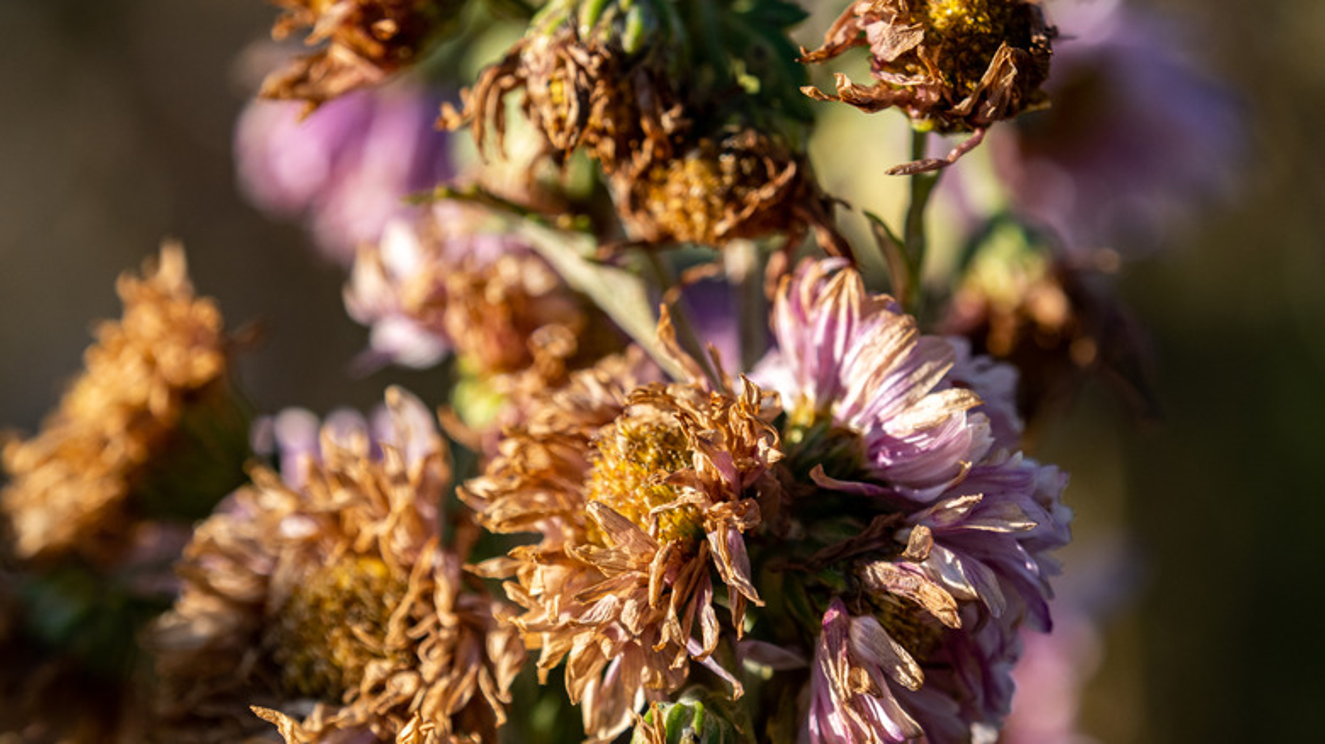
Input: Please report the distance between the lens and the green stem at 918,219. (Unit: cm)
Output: 16 centimeters.
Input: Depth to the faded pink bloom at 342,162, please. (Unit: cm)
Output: 27 centimeters.
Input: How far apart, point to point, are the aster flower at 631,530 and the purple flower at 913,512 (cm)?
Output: 2 centimeters.
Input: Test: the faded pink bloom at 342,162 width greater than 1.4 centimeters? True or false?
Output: True.
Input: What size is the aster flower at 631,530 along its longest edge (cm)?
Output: 3 centimeters.
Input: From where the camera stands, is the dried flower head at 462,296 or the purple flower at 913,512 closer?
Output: The purple flower.
